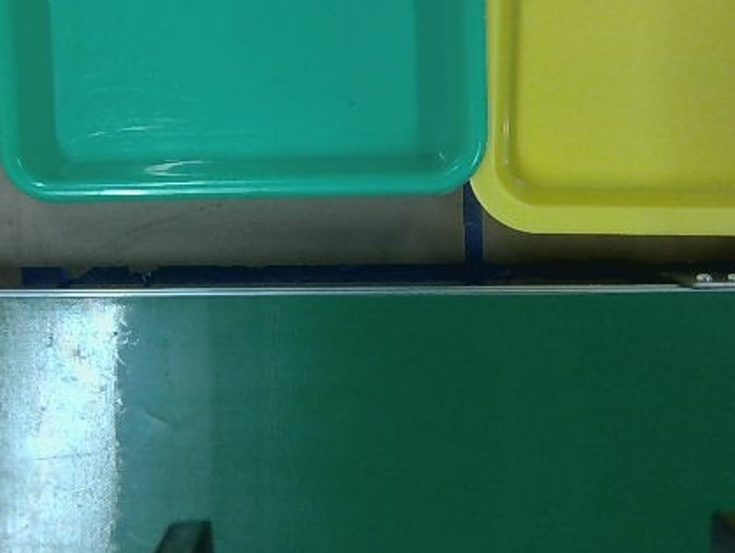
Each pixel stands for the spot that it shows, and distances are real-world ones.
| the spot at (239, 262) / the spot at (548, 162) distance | 17.6 cm |
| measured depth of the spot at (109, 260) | 45.0 cm |
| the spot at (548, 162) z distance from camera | 43.3 cm |
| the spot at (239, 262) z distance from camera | 44.8 cm |
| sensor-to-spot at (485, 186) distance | 40.8 cm |
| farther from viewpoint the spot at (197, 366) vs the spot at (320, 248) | The spot at (320, 248) |
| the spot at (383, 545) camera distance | 39.0 cm |
